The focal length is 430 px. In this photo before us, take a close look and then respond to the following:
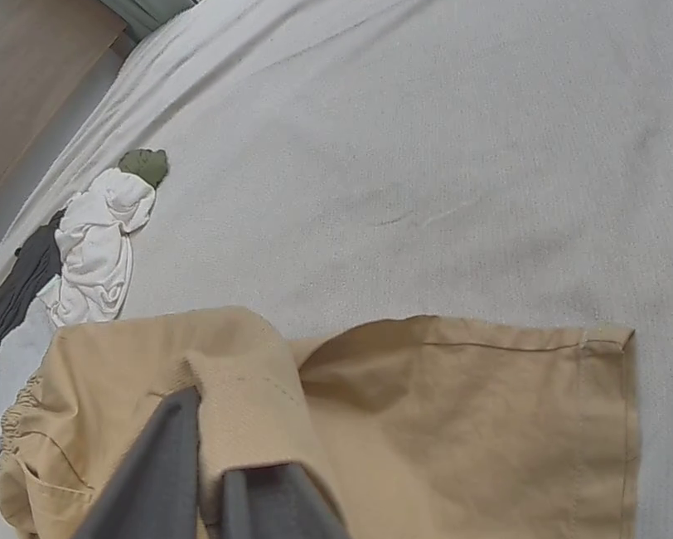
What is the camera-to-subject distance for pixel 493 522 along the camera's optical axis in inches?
7.35

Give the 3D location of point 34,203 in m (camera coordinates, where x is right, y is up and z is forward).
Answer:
(-0.726, 0.135, 0.863)

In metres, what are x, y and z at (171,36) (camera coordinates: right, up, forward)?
(-0.443, 0.649, 1.021)

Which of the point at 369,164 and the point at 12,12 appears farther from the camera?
the point at 12,12

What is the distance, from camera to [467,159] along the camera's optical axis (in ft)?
0.993

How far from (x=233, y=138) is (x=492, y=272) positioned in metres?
0.369

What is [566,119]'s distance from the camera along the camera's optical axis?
271 mm

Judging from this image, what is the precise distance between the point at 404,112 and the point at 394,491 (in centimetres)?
28.5

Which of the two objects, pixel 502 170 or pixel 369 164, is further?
pixel 369 164

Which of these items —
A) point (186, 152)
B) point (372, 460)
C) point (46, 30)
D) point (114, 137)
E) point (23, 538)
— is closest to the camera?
point (372, 460)

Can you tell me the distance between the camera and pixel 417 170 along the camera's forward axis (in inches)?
12.73

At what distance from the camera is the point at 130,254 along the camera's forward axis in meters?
0.490

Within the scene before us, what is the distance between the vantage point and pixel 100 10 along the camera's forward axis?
3.726ft

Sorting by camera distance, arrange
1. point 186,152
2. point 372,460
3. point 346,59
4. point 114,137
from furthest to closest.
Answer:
point 114,137
point 186,152
point 346,59
point 372,460

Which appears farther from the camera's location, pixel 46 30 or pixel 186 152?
pixel 46 30

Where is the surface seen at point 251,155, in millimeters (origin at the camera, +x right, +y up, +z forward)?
(-92, 126, 463)

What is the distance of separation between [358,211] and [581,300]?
17.2 centimetres

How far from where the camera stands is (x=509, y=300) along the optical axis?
24.1 cm

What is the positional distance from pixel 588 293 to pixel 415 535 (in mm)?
139

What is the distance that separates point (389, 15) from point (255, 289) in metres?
0.350

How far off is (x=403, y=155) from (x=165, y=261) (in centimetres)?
27.7

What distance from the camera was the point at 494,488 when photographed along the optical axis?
0.194 metres

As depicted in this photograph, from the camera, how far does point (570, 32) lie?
0.299 m
